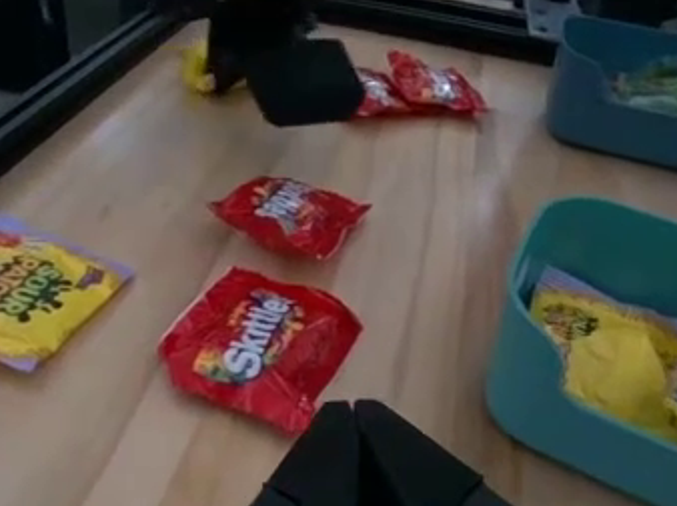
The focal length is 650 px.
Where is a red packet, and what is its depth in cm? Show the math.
Pixel: (253, 347)
Edge pixels: (186, 312), (334, 375)
Apparent size = √((334 − 186)² + (375 − 312)²) = 161 px
Real size ≈ 6.5 cm
Depth = focal length × real size / apparent size = 650 × 6.5 / 161 = 26.2 cm
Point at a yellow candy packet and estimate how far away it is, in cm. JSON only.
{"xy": [9, 293], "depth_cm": 26.1}
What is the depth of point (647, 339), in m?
0.246
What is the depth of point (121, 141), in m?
0.384
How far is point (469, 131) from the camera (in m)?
0.442
